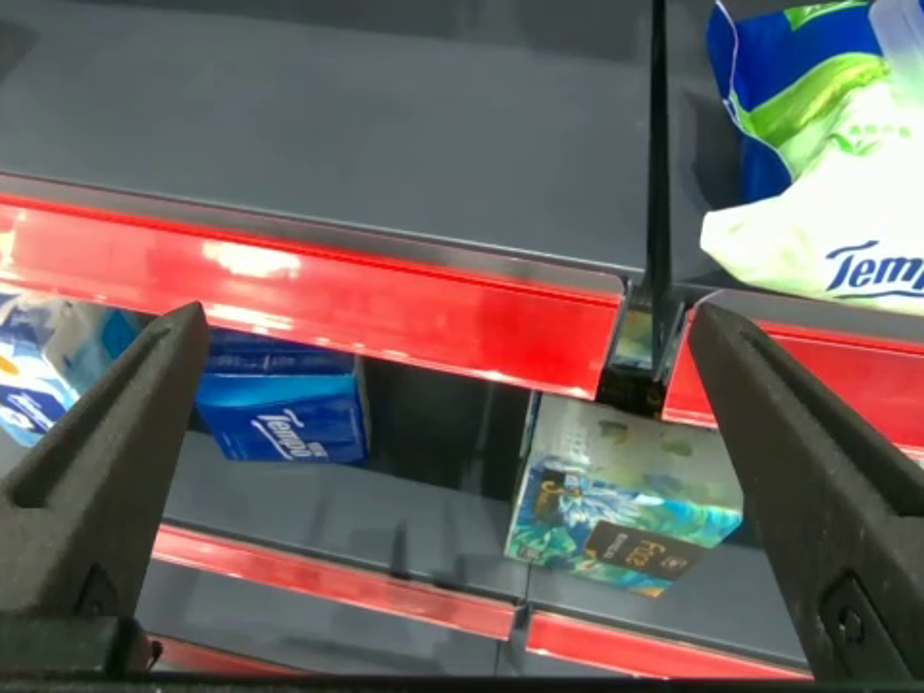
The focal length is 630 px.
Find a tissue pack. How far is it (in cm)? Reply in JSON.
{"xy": [626, 507], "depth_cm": 43.0}
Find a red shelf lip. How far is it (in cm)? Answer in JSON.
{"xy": [566, 638], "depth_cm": 55.2}
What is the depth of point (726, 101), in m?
0.221
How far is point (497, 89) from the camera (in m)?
0.278
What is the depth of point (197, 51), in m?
0.304
